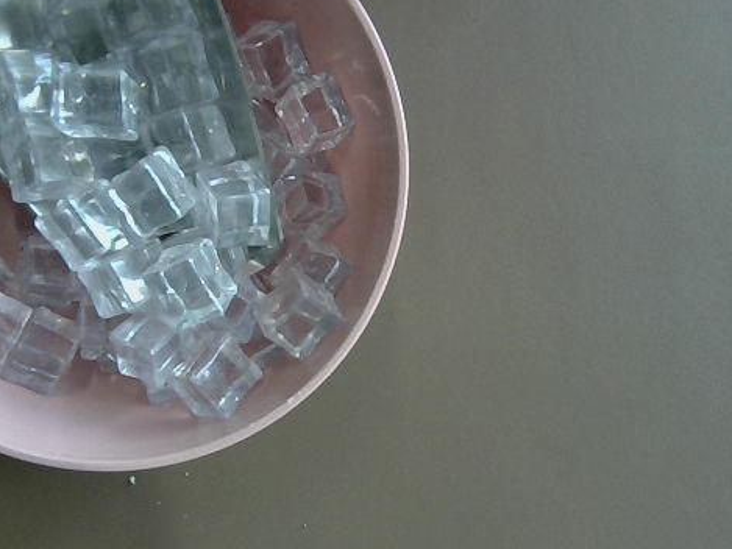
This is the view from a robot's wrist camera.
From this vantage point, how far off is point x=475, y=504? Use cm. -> It's 35.1 cm away.
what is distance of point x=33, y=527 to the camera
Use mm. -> It's roughly 327 mm from the lens.
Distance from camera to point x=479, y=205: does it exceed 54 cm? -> no
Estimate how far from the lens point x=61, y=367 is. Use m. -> Estimated at 0.270 m.
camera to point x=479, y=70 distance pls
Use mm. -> That's 344 mm.
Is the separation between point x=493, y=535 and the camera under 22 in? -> yes
